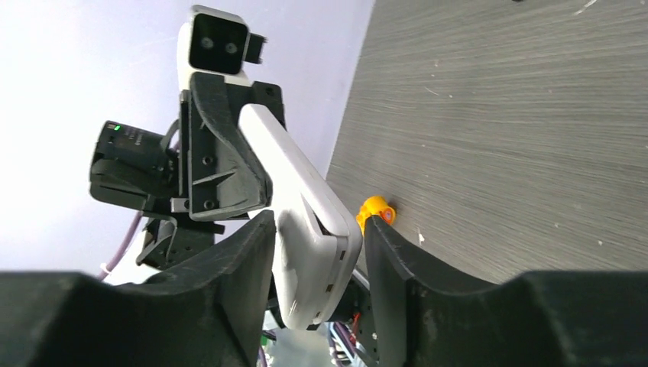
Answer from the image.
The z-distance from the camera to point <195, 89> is 0.218 m.
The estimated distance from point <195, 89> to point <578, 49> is 0.332 m.
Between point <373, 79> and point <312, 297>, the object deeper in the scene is point <373, 79>.
